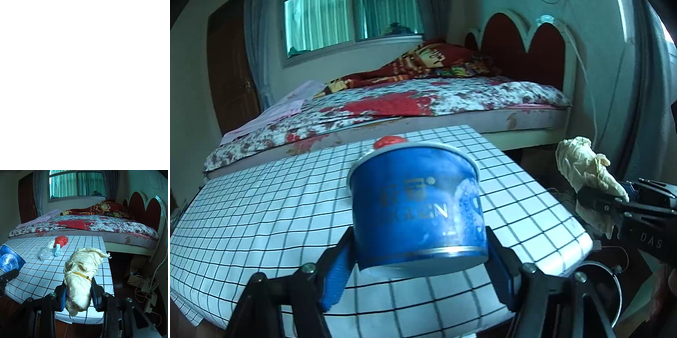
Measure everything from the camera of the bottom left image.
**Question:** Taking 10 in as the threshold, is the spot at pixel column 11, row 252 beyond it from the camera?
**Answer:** No

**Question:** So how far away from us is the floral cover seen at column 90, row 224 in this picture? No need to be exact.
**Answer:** 64 cm

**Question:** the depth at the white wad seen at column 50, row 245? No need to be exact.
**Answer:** 44 cm

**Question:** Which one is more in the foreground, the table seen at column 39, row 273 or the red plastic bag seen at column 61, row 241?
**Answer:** The table

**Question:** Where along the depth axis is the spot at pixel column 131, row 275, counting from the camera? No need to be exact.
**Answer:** 66 cm

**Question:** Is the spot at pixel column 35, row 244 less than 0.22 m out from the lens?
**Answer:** No

